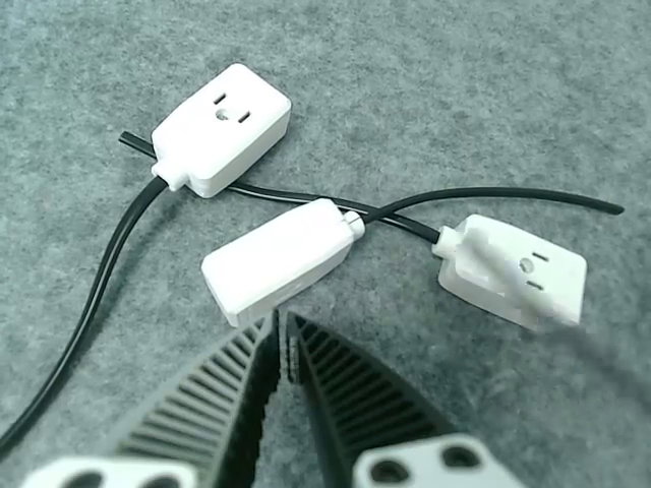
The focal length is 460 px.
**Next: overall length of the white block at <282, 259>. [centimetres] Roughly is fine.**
4

